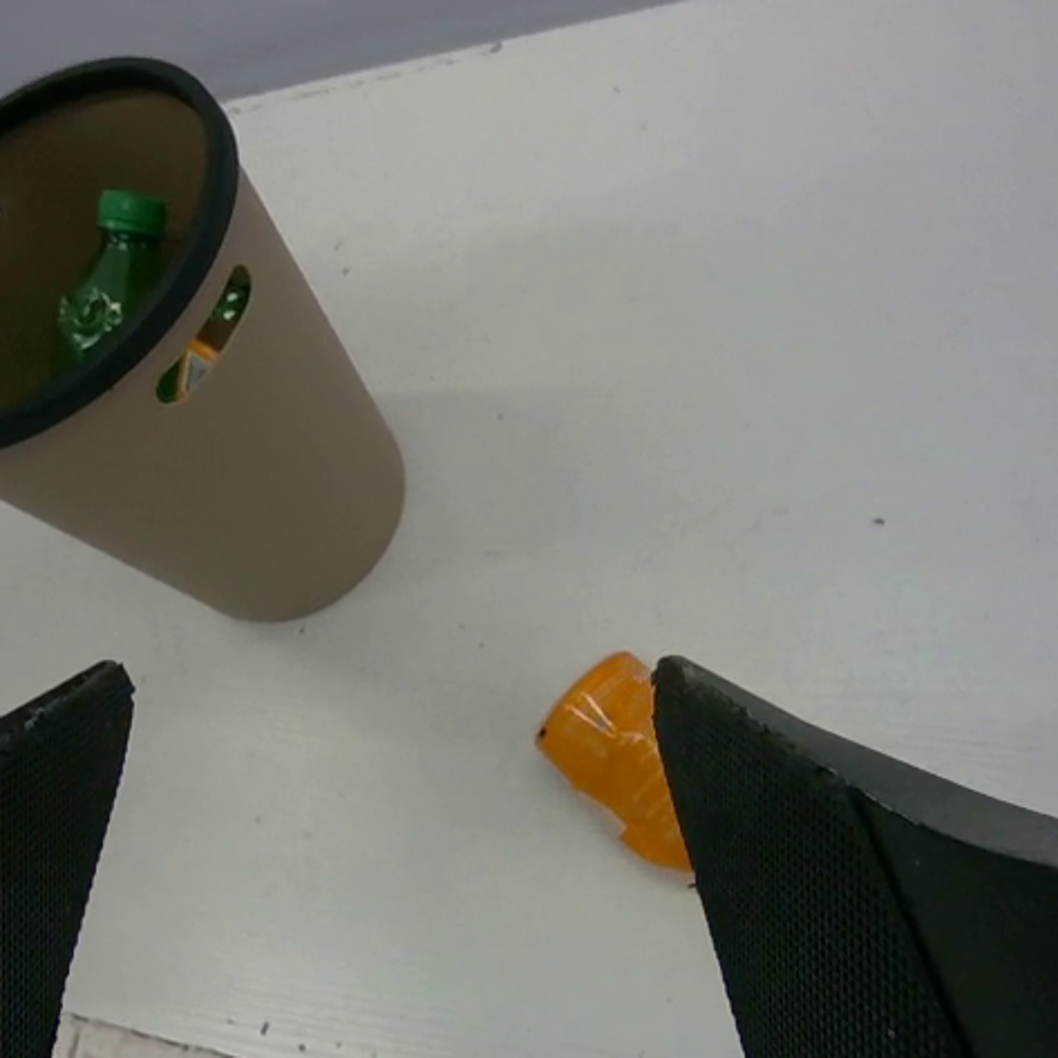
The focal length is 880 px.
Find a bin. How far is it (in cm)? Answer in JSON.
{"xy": [251, 493], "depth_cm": 39.6}
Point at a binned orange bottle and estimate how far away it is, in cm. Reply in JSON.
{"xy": [598, 732], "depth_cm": 37.8}
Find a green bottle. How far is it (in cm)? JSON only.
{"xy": [126, 269], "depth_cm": 40.3}
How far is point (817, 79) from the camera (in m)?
0.55
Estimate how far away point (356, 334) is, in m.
0.59
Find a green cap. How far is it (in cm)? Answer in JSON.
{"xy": [126, 211], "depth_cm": 40.1}
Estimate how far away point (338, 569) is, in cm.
49.0
